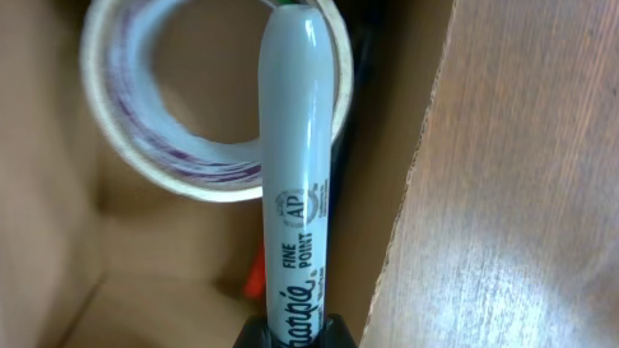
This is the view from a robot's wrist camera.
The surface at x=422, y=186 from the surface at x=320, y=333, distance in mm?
179
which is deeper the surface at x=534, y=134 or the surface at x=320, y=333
surface at x=534, y=134
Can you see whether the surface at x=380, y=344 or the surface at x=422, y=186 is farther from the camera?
surface at x=380, y=344
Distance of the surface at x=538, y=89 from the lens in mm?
233
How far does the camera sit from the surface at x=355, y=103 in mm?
225
